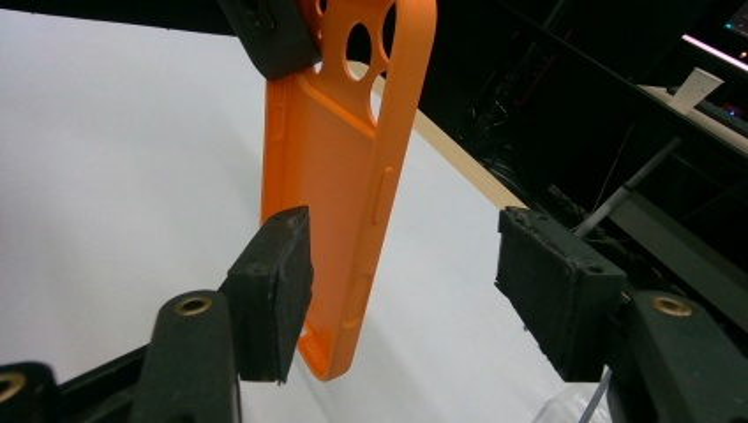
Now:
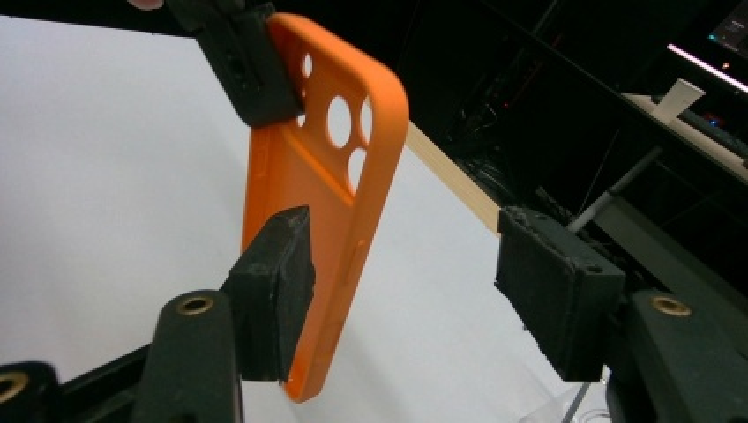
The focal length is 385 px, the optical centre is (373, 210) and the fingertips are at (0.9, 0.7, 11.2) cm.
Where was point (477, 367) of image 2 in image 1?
[498, 350]
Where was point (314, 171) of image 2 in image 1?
[333, 113]
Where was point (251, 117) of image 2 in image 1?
[266, 64]
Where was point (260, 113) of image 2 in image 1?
[275, 59]
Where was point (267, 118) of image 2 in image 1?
[283, 67]
